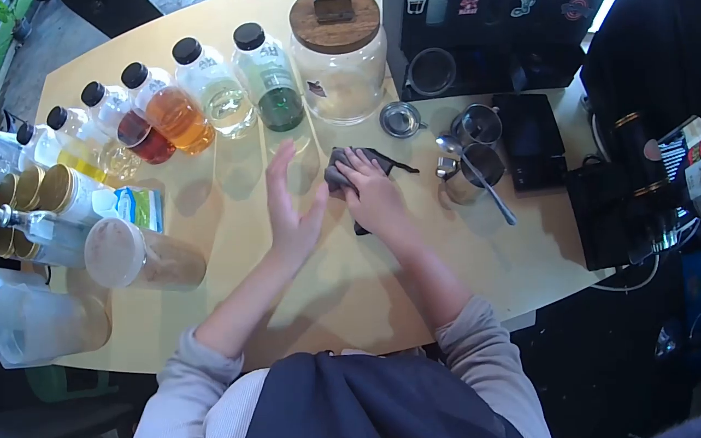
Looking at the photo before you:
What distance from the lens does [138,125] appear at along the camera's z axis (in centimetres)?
51.8

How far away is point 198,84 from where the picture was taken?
48.7 cm

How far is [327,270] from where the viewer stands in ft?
1.759

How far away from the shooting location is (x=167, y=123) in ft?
1.650

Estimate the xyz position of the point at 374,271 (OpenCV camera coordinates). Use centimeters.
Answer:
(3.8, 8.2, 52.5)

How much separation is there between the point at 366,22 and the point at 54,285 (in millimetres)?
814

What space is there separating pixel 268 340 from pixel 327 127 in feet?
1.247

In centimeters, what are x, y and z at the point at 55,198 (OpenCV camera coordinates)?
(-47.7, -2.6, 39.0)

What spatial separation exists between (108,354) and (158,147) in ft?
1.418

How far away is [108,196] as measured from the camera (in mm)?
479

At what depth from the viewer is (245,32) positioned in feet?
1.207

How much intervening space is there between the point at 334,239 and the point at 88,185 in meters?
0.443

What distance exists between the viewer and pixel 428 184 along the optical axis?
56.4 cm

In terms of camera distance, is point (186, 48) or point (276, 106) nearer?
point (186, 48)

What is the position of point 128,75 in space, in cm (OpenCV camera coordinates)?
(-30.4, -20.1, 36.1)

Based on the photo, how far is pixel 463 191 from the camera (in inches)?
20.81

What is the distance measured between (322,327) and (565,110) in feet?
2.072

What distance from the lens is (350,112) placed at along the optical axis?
22.53 inches

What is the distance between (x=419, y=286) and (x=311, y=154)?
0.946 feet
